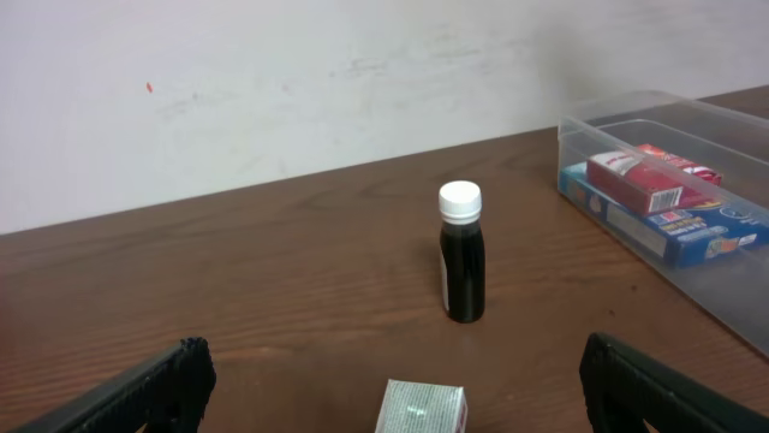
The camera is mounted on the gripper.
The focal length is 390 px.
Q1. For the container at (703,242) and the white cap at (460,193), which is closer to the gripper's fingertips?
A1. the white cap

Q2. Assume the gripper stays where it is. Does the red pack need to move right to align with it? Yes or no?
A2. no

